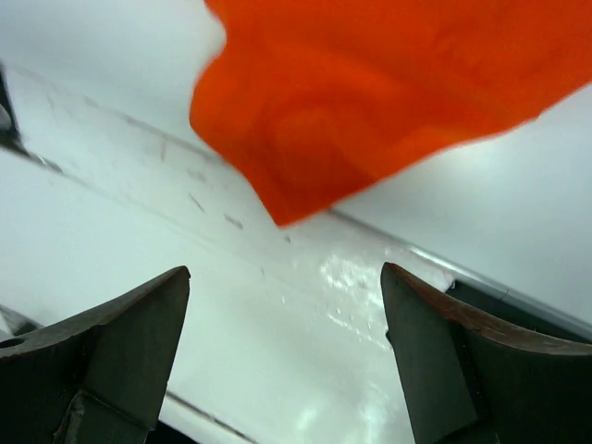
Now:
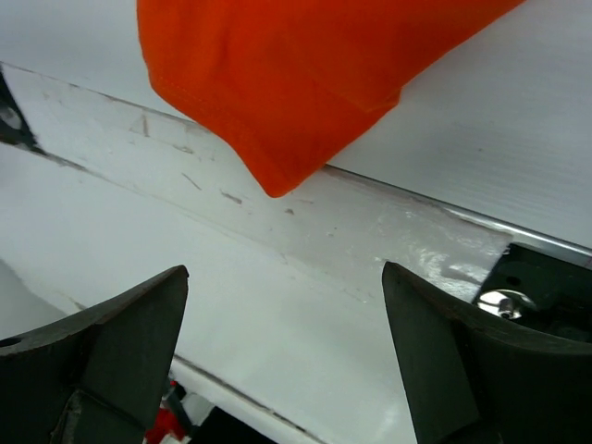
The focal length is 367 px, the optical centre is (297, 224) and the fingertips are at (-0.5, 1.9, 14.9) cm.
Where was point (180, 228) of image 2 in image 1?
[170, 241]
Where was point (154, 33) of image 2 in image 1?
[211, 91]
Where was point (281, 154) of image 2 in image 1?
[292, 194]
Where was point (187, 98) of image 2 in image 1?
[226, 143]
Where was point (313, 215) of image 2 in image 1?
[306, 242]
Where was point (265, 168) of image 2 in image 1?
[276, 203]
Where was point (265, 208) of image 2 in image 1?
[263, 233]
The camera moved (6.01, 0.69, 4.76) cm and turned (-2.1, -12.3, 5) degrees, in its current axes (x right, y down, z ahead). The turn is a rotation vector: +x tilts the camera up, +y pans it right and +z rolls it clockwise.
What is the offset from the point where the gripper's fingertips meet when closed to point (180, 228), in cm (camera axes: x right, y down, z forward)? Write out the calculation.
Match in image 1: (170, 241)
Lens distortion: small
With the camera's turn undone = (170, 241) rotated by (2.1, 12.3, -5) degrees = (255, 234)
Disparity in x = 255 - 180 = 75 px
Pixels from centre = 255 - 297 = -42 px
Depth = (focal length * move right - pixels from centre * move ahead) / disparity = (367 * 6.01 - (-42) * 4.76) / 75 = (2205.67 - (-199.92)) / 75 = 2405.59 / 75 = 32.1 cm
Right of the camera = (x - centre x) * depth / focal length = (180 - 297) * 32.1 / 367 = -10.2 cm
Down from the camera = (y - centre y) * depth / focal length = (228 - 224) * 32.1 / 367 = 0.3 cm
From the fingertips = (right, down, depth) - fingertips = (-10.2, 0.3, 32.1) - (-0.5, 1.9, 14.9) = (-9.7, -1.6, 17.2) cm
Between the fingers? no
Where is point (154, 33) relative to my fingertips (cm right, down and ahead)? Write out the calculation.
Match in image 1: (211, 91)
Lens distortion: small
With the camera's turn undone = (211, 91) rotated by (2.1, 12.3, -5) degrees = (279, 84)
Disparity in x = 279 - 154 = 125 px
Pixels from centre = 279 - 297 = -18 px
Depth = (focal length * move right - pixels from centre * move ahead) / disparity = (367 * 6.01 - (-18) * 4.76) / 125 = (2205.67 - (-85.68)) / 125 = 2291.35 / 125 = 18.3 cm
Right of the camera ≈ -7.3 cm
Down from the camera ≈ -9.6 cm
From the fingertips = (right, down, depth) - fingertips = (-7.3, -9.6, 18.3) - (-0.5, 1.9, 14.9) = (-6.8, -11.5, 3.4) cm
Between the fingers? no
